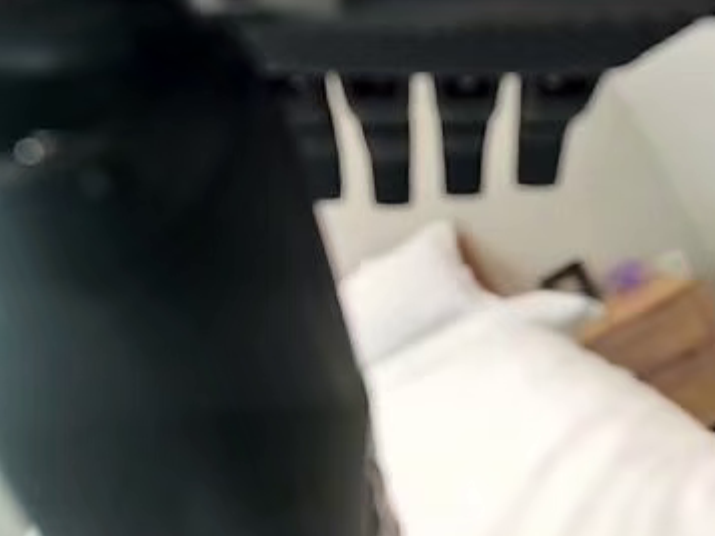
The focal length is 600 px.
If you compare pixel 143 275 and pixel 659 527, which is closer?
pixel 143 275

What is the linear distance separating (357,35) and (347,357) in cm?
4.3

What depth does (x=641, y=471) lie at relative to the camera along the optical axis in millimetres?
457

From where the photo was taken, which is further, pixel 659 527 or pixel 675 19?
pixel 659 527

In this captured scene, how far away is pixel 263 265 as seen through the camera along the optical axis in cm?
7.4

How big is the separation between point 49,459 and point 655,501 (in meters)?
0.435

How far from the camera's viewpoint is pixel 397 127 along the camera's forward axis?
12.6 centimetres

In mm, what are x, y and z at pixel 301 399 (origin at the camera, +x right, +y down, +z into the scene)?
(-7, 16, 80)

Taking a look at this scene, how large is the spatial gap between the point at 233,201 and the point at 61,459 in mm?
33

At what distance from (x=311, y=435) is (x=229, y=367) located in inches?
0.61

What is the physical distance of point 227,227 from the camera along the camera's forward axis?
0.070 metres

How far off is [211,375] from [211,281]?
0.011m

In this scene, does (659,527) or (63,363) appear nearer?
(63,363)

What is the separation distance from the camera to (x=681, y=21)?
0.196 ft

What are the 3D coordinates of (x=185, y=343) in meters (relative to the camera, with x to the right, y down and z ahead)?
(-0.018, 0.008, 0.071)

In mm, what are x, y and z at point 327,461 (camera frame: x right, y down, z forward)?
(-3, 25, 84)

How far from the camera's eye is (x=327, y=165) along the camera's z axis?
0.422 feet

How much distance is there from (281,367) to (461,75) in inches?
1.79

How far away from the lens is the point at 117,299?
68mm

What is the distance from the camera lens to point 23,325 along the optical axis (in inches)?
2.66

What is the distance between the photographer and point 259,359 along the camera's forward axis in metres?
0.076
